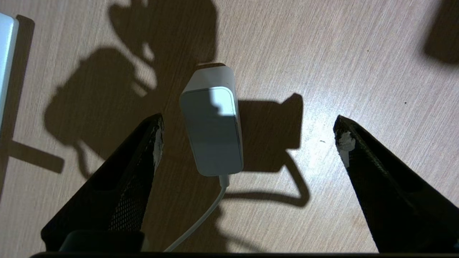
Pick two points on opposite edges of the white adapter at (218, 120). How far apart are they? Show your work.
True span ≈ 2.8 cm
Endpoints: (186, 125), (239, 118)
Span in the image = √((239 - 186)² + (125 - 118)²) = 53 px
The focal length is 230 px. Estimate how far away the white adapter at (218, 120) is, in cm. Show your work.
Depth = focal length · true span / span in the image = 230 · 2.8 / 53 = 12.2 cm
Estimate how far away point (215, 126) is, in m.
0.121
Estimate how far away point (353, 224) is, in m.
0.178
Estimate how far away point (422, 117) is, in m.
0.157
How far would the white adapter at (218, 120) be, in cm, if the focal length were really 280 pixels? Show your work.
Depth = focal length · true span / span in the image = 280 · 2.8 / 53 = 14.8 cm
